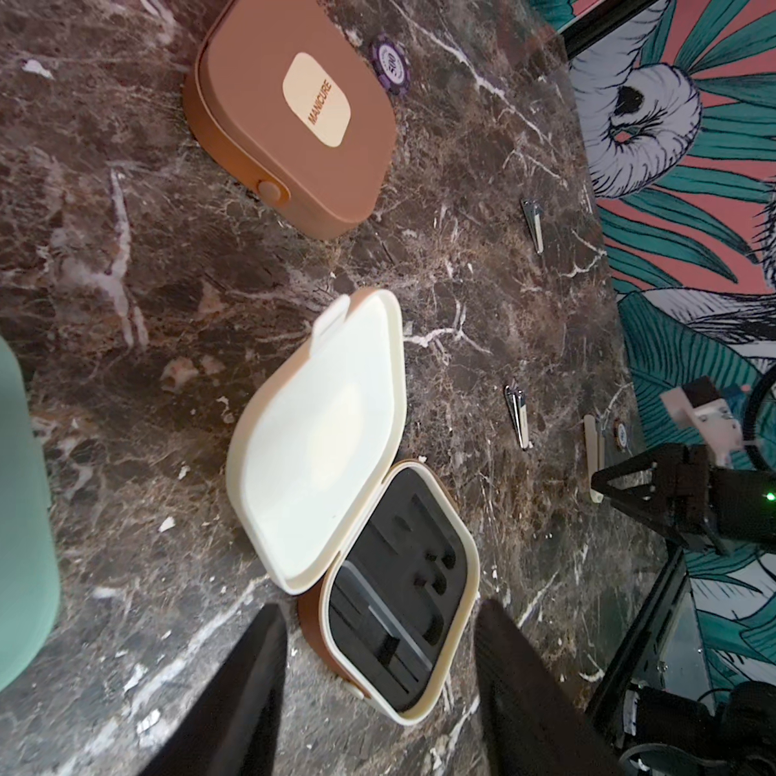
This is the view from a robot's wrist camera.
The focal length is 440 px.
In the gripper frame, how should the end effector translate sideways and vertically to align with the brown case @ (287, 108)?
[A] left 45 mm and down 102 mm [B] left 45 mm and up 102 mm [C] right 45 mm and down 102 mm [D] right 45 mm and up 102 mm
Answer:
[B] left 45 mm and up 102 mm
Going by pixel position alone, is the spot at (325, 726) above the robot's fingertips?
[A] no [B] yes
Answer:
[A] no
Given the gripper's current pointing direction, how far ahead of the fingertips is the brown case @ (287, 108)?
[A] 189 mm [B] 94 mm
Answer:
[A] 189 mm
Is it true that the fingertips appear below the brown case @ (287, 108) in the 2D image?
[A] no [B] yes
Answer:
[B] yes
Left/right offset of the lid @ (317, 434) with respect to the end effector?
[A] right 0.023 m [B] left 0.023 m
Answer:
[B] left 0.023 m
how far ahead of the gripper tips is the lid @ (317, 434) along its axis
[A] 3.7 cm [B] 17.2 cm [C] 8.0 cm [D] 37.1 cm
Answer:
[C] 8.0 cm
